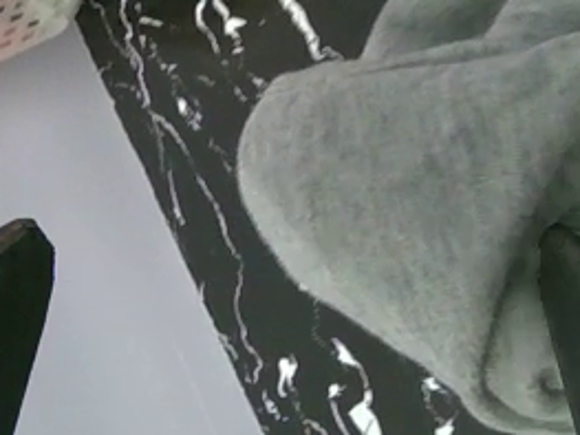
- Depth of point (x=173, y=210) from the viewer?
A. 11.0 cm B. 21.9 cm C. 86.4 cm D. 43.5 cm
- D. 43.5 cm
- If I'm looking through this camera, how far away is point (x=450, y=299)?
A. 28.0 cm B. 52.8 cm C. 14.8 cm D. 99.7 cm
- C. 14.8 cm
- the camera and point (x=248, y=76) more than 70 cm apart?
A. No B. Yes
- A. No
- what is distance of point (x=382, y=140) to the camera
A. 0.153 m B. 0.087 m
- A. 0.153 m
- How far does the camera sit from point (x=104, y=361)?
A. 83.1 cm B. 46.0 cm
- B. 46.0 cm
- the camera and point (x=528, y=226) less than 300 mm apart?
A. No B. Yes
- B. Yes
